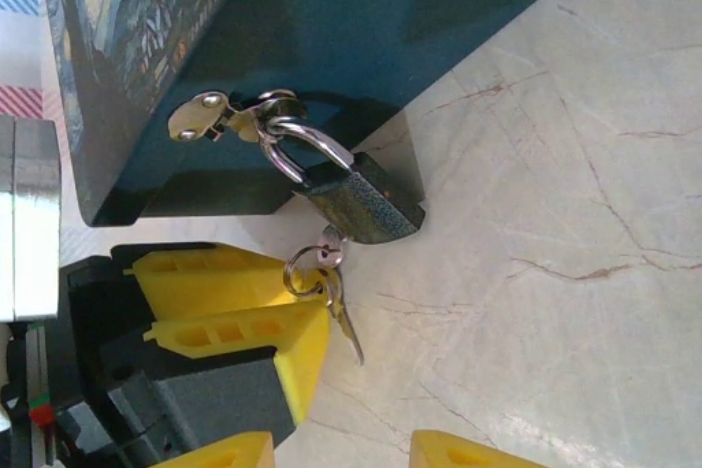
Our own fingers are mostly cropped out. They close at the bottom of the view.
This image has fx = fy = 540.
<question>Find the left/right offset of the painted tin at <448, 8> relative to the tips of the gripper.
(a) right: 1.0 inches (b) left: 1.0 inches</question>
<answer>a</answer>
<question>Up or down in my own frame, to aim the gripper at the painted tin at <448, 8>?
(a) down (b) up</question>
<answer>b</answer>
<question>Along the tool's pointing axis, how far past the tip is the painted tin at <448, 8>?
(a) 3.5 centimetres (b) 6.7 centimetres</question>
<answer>b</answer>
